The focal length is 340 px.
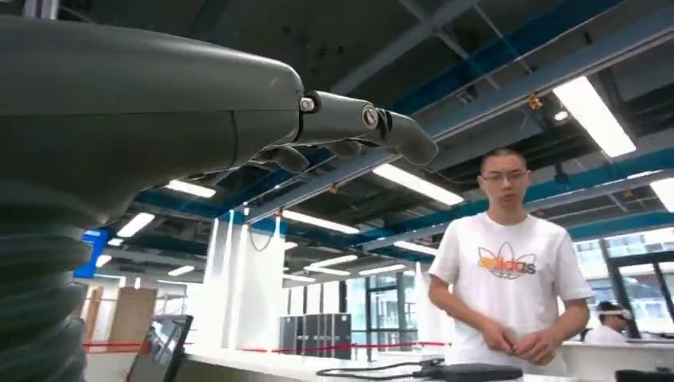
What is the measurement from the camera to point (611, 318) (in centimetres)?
308.1

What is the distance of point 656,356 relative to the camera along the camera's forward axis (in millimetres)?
1973

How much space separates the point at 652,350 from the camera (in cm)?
199.3

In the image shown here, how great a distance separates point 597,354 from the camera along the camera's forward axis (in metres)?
2.18

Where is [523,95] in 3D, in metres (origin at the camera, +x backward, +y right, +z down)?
(-2.253, 1.209, -0.651)

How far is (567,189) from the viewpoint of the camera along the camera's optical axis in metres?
3.70

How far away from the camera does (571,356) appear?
2294mm

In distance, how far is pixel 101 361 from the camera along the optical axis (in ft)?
3.88

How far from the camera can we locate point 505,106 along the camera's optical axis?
7.714 ft

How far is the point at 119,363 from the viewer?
121.3 cm
